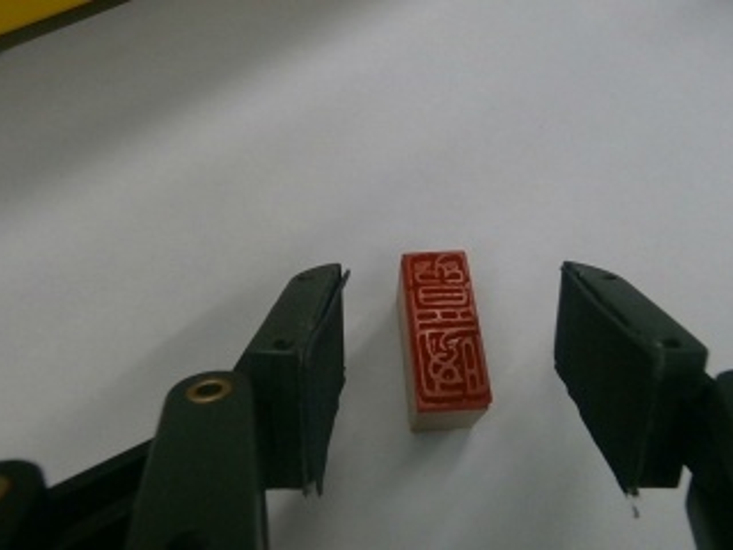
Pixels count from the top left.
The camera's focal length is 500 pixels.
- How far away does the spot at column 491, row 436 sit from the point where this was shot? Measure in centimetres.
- 11.5 centimetres
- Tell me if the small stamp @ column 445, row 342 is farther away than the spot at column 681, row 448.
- yes
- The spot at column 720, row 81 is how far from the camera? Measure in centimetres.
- 17.9 centimetres
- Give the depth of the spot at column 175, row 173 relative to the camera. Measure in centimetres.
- 14.6 centimetres
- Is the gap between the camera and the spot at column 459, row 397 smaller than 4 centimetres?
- no
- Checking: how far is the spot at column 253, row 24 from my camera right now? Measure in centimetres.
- 17.9 centimetres
